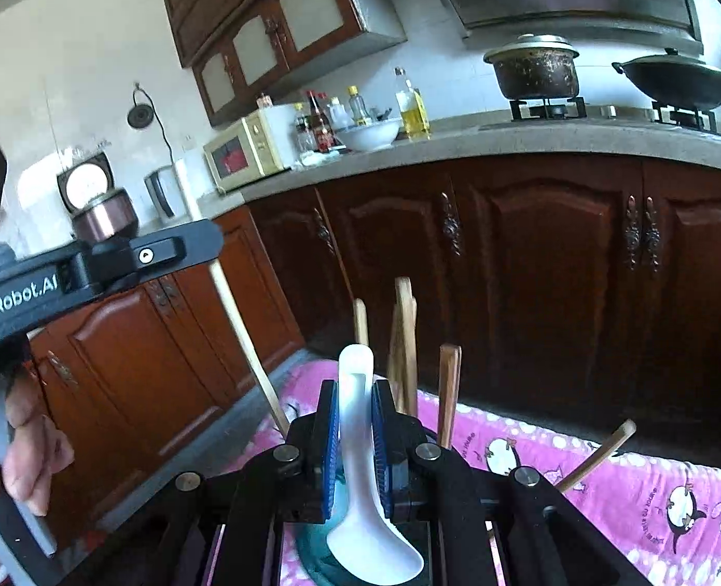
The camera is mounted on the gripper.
Q1. Say the depth of the spot at pixel (411, 46). I need it in centimetres. Digits only.
A1. 93.1

Q2. How far does the camera sit from the white spoon at (354, 461) in centimetres? Digits only.
A2. 11.4

Q3. If I'm looking through this camera, how far away is the spot at pixel (577, 365) in centimetres? Digits only.
A3. 62.7

Q4. Is the spot at pixel (291, 560) at a shallower depth than the spot at pixel (484, 331)?
A4. Yes

Q5. How far into the scene is the spot at pixel (520, 146), counting from the camera in centimetres? Digits only.
A5. 47.5

Q6. What depth would a depth sensor at the camera report for the spot at pixel (263, 504) in centimetres? Digits only.
A6. 5.8

Q7. How far does the camera sit from the spot at pixel (120, 162) in centimetres? Digits only.
A7. 109.6

